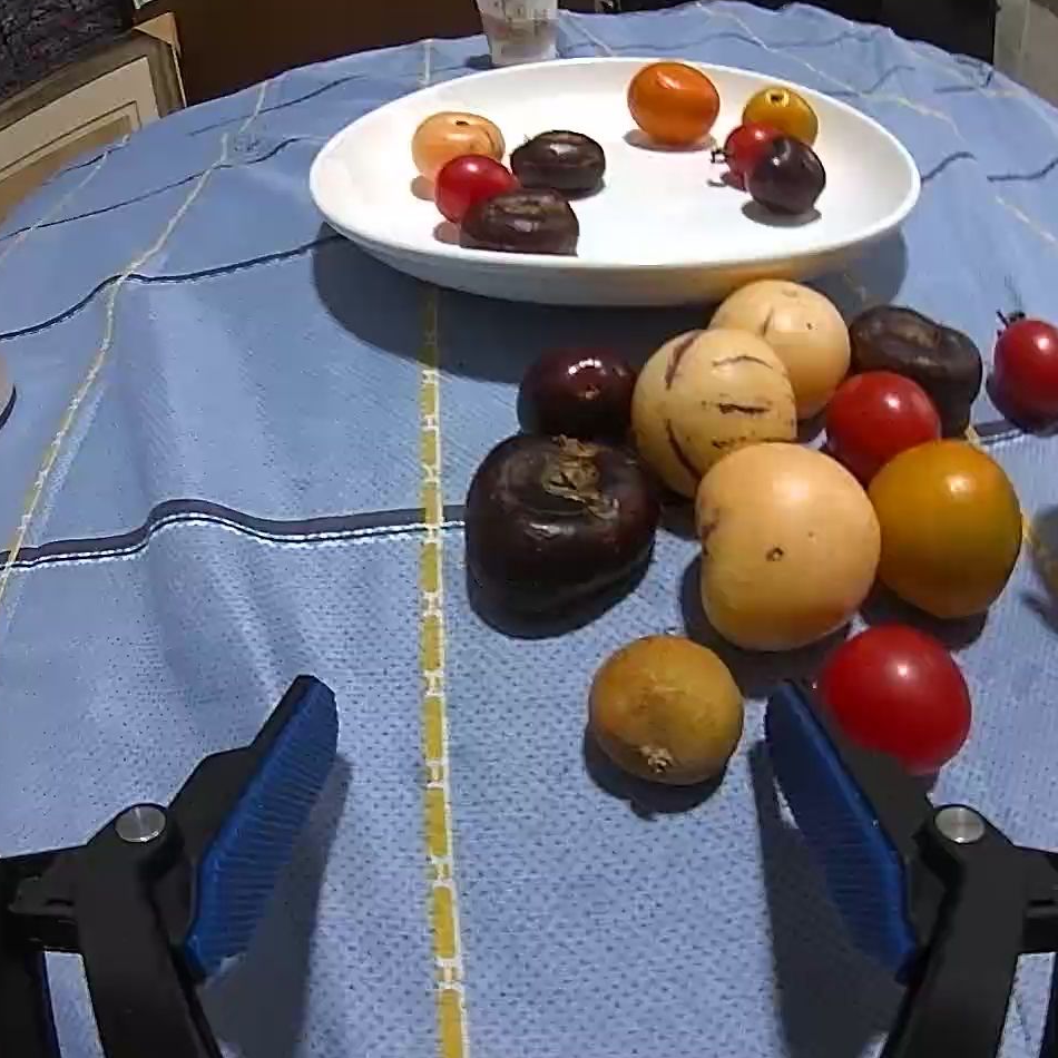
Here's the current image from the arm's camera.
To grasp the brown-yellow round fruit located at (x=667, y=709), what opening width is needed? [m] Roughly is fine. 0.03 metres.
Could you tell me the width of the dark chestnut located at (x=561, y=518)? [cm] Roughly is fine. 4 centimetres.
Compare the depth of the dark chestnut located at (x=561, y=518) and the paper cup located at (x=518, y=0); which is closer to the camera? The dark chestnut.
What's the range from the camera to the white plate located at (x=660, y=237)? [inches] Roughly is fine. 10 inches.
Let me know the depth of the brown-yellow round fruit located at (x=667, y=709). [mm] 111 millimetres.
